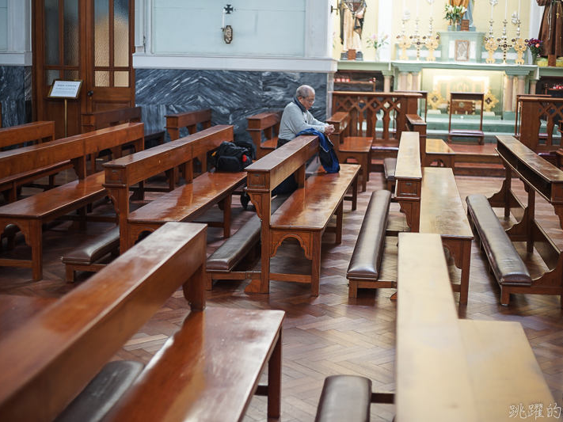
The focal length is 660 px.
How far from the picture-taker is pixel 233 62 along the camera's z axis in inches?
372

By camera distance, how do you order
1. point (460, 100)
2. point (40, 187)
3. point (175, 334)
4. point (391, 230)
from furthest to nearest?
point (460, 100) → point (40, 187) → point (391, 230) → point (175, 334)

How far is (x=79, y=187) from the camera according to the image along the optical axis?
5.50 metres

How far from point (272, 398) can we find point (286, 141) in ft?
14.9

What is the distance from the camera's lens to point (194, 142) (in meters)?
5.83

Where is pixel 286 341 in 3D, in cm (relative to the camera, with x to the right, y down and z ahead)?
(3, 70, 354)

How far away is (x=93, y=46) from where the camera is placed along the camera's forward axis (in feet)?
32.7

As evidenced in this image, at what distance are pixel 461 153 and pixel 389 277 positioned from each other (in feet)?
19.3

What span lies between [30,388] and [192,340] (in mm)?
1054

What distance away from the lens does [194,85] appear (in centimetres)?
959

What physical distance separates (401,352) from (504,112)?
42.4ft

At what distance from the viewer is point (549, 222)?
6531mm

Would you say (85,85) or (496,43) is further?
(496,43)

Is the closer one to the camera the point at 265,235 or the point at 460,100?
the point at 265,235

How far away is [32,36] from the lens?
9957 mm

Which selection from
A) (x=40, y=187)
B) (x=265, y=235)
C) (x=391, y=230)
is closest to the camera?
(x=265, y=235)

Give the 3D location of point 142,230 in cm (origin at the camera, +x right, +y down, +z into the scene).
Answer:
(-92, 13, 435)

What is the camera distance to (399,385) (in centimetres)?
138

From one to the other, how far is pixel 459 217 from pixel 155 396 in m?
3.18

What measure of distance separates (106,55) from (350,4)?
4.13m

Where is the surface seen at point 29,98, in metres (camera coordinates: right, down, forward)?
(-3.87, -1.73, 10.09)

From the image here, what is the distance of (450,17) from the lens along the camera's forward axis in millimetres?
14458

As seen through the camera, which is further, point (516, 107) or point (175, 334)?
point (516, 107)
